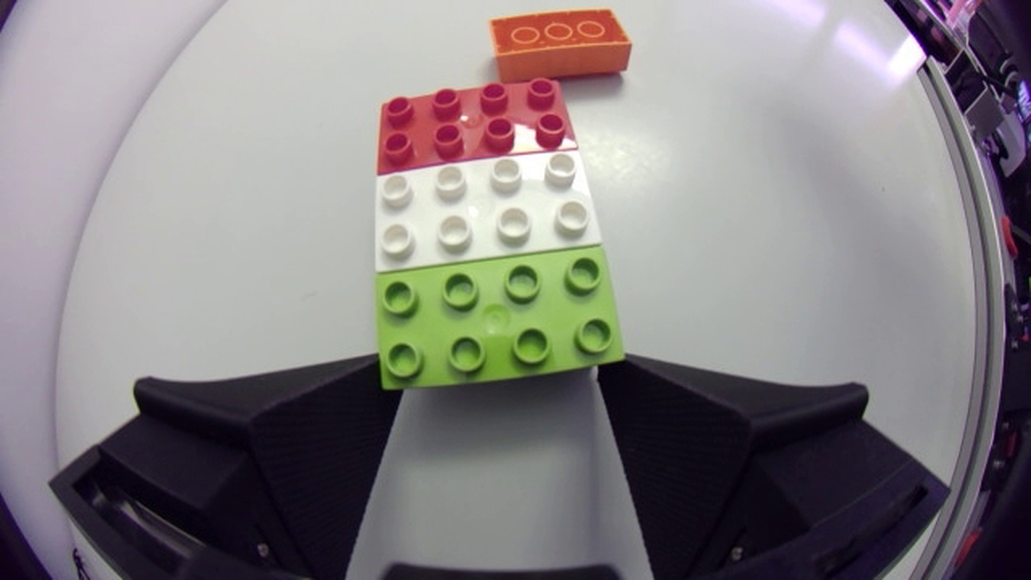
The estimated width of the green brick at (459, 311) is 3.2 cm.
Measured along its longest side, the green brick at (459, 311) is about 6.6 cm.
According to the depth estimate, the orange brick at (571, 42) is 14.8 cm from the camera.
